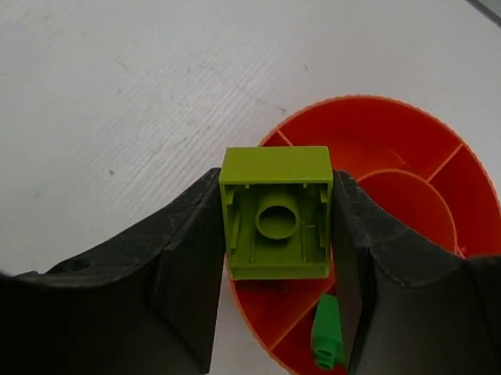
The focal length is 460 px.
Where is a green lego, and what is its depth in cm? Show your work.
Location: (326, 332)
Opposite edges: (320, 298), (330, 369)
Size in pixels = sqrt((330 - 320)^2 + (369 - 298)^2) = 72 px
True size ≈ 3.4 cm
Distance from the camera = focal length * true size / size in pixels = 460 * 3.4 / 72 = 21.7 cm
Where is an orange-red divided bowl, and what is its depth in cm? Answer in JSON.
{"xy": [421, 147], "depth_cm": 27.4}
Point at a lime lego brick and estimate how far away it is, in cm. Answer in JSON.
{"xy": [277, 215], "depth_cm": 14.0}
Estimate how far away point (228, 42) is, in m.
0.334
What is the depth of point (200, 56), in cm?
32.7
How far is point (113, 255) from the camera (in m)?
0.079
